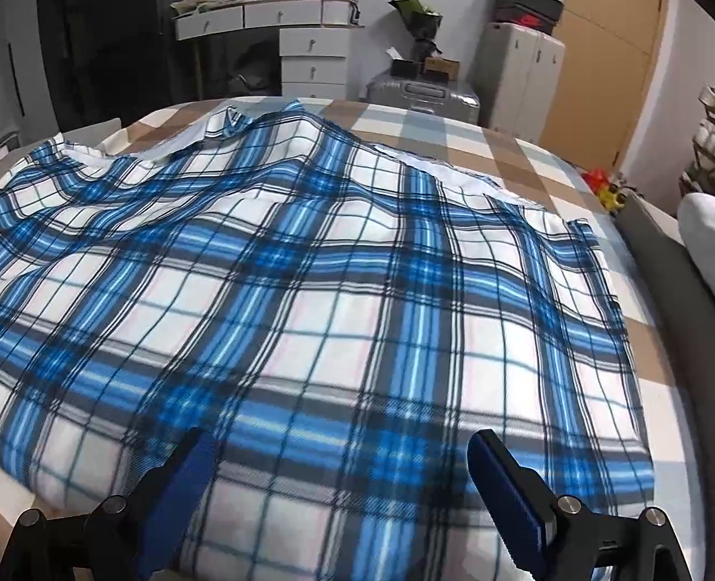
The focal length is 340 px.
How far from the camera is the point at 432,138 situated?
41.5 centimetres

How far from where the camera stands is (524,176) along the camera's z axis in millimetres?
376

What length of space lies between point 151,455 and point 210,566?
48 millimetres

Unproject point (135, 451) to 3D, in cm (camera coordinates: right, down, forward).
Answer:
(-8.6, 5.9, 10.2)

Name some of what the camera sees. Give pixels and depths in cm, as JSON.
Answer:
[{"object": "bed", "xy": [527, 173], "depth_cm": 38.7}]

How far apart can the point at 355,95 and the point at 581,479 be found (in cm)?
173.2

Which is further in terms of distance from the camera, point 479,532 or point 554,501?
point 479,532

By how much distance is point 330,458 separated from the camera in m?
0.113

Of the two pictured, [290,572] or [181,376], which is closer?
[290,572]

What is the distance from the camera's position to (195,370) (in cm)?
13.3

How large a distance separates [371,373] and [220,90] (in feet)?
6.376

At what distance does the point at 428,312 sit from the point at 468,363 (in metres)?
0.032

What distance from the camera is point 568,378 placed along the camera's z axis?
0.157 meters

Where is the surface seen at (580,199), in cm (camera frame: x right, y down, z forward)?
(28.8, -12.9, 36.8)

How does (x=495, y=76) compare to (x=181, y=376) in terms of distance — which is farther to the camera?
(x=495, y=76)

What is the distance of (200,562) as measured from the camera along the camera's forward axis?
0.082 metres

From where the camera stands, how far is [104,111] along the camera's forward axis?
4.812 feet

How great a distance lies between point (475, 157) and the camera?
0.389 meters
